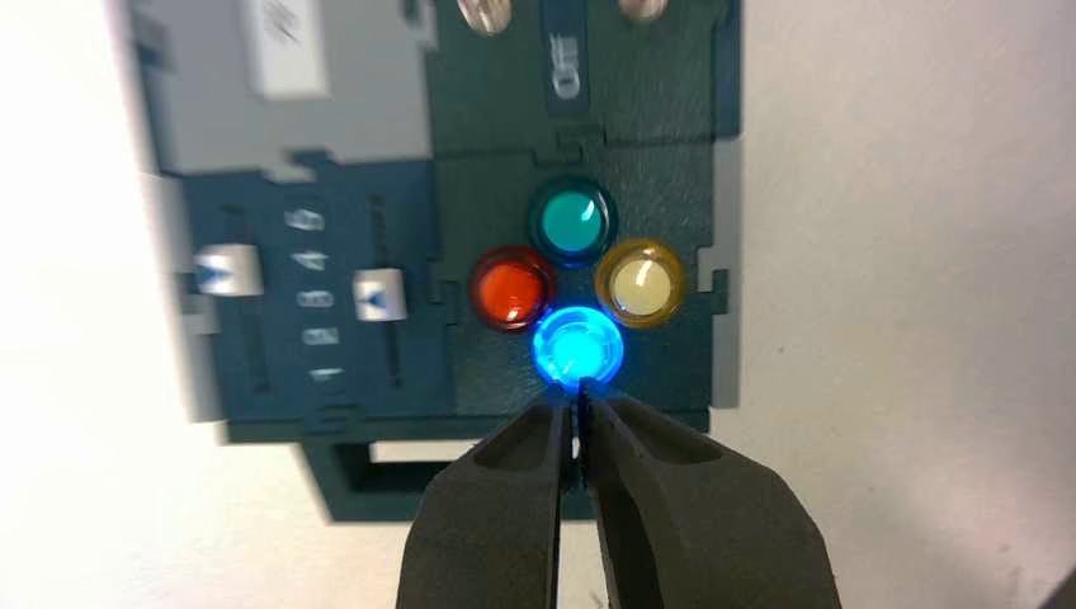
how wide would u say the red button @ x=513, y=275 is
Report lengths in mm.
Edge to edge, the red button @ x=513, y=275 spans 29 millimetres.
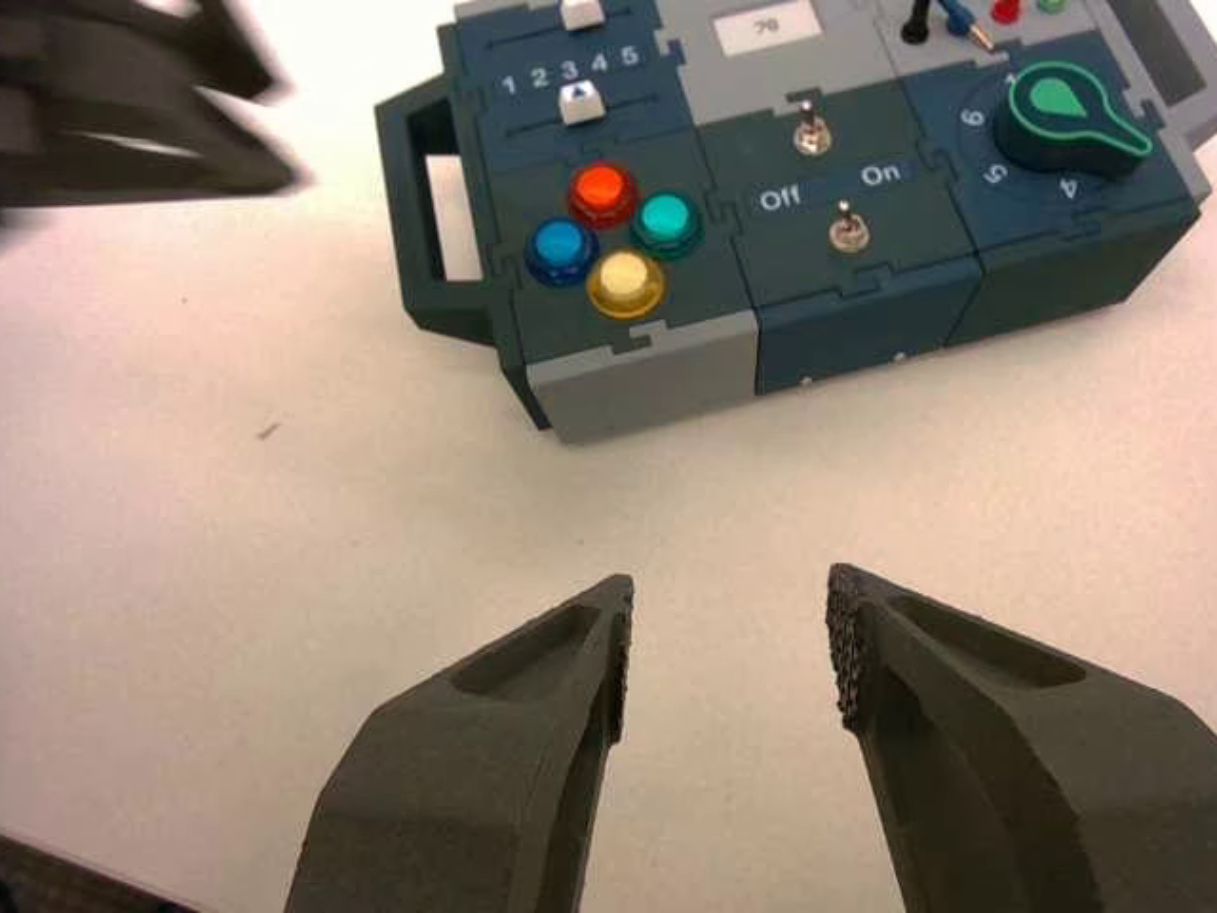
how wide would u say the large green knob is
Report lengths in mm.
Edge to edge, the large green knob spans 54 millimetres.
